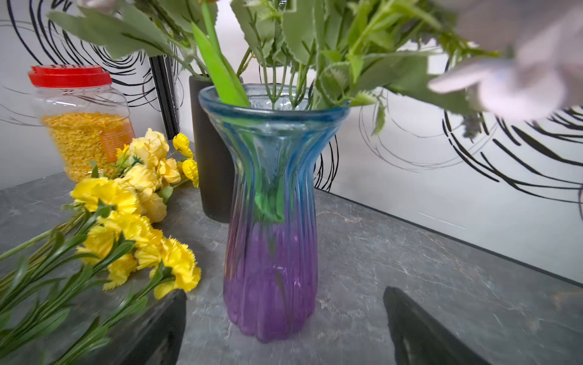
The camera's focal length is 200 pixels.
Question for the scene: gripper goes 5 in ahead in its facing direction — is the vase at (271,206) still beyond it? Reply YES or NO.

NO

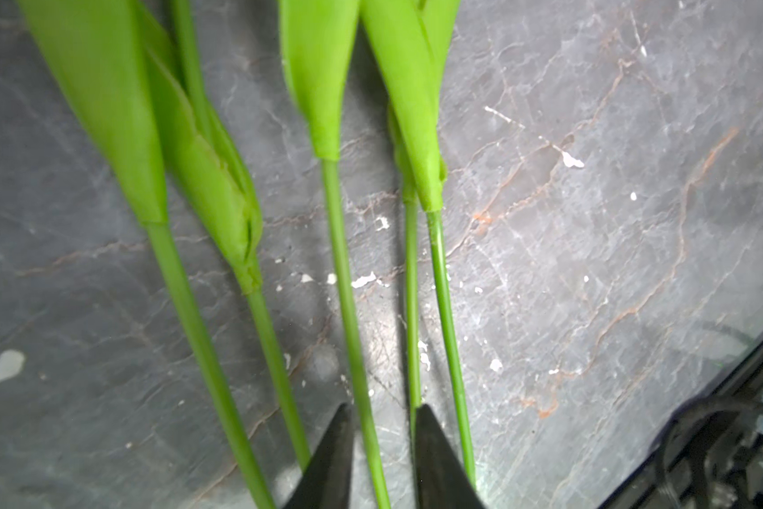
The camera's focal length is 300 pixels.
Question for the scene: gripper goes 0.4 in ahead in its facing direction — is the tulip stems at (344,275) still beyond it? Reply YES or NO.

YES

